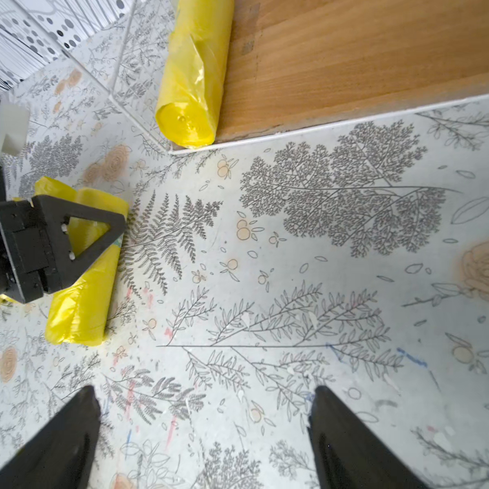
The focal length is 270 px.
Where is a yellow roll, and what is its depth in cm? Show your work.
Location: (195, 68)
Edge pixels: (165, 66), (224, 76)
Span in pixels = √((224 − 165)² + (76 − 66)²) = 60 px
Real span ≈ 4.9 cm
Distance from the camera = focal length × real span ÷ span in pixels = 270 × 4.9 ÷ 60 = 22.1 cm
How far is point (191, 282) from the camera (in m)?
0.229
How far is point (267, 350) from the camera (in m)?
0.185
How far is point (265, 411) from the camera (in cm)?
17.6
